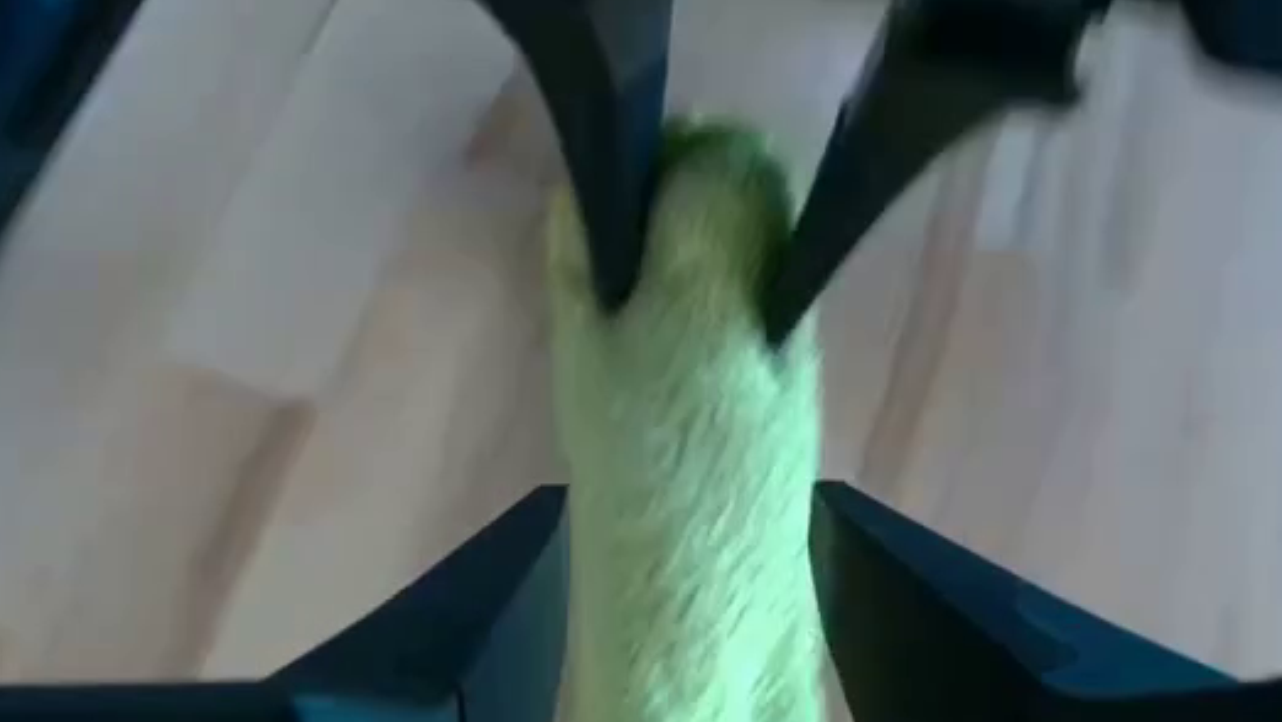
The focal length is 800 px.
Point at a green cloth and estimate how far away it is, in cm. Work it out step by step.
Position in the image: (688, 411)
Endpoints: (570, 481), (816, 470)
Size in pixels = sqrt((816 - 570)^2 + (481 - 470)^2) = 246 px
Physical size: about 5.0 cm
Depth = focal length * physical size / size in pixels = 800 * 5.0 / 246 = 16.3 cm
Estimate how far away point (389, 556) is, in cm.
17.2
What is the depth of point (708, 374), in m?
0.156
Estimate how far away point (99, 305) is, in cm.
19.0
